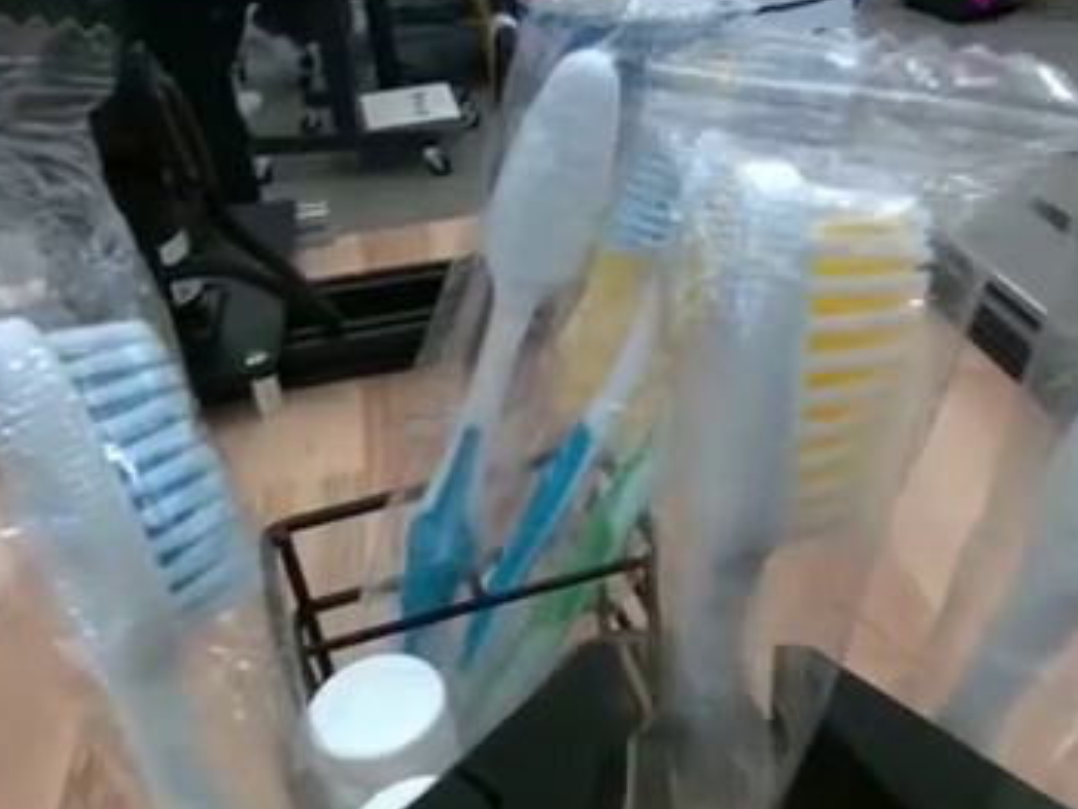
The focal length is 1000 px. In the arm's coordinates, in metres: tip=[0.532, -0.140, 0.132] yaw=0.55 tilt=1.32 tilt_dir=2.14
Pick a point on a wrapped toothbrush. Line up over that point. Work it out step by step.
Wrapped toothbrush: pixel (745, 449)
Where the gripper would land: below the picture
Gap right in the picture ≈ 0.005 m
Gap up in the picture ≈ -0.008 m, after correcting for the viewing angle (in raw pixels, the point is above the landing spot)
Picture right, in the arm's axes = (cos(yaw), sin(yaw)) = (cos(0.55), sin(0.55)) = (0.853, 0.523)
Picture up, in the arm's axes = (-sin(yaw), cos(yaw)) = (-0.523, 0.853)
Move = gap right × picture right + gap up × picture up = 0.005 × (0.853, 0.523) + (-0.008) × (-0.523, 0.853) = (0.008, -0.004) m
Target = tip + move = (0.532, -0.140) + (0.008, -0.004) = (0.540, -0.144) m
Distance to move = √(0.008² + (-0.004)²) = 0.009 m
Lined up before the move (within 0.02 m)? 0.009 < 0.02, so yes
